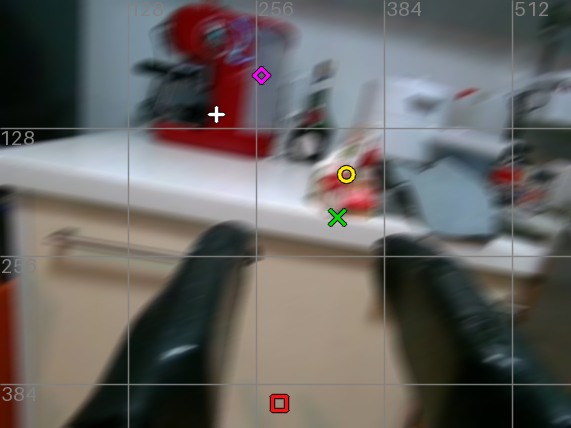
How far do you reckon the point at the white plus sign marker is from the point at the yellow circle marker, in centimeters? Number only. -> 41
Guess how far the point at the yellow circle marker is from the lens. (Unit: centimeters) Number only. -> 44
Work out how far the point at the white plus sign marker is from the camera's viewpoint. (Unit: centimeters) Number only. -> 75
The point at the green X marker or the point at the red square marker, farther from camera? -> point at the red square marker
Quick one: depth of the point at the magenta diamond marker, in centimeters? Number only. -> 74
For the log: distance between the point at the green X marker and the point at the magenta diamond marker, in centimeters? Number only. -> 43
